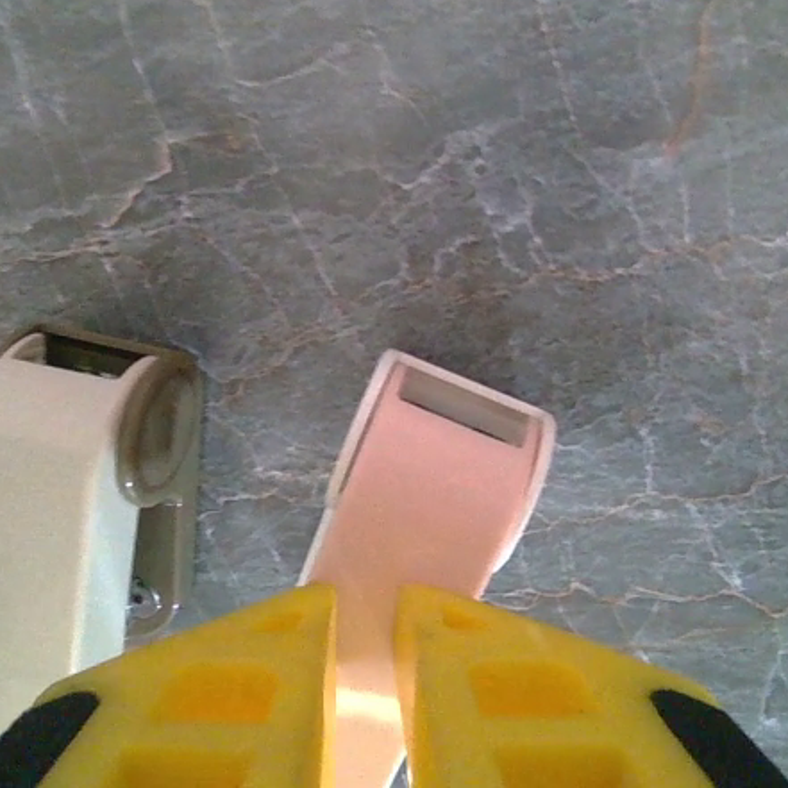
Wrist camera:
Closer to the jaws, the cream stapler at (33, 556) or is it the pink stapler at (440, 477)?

pink stapler

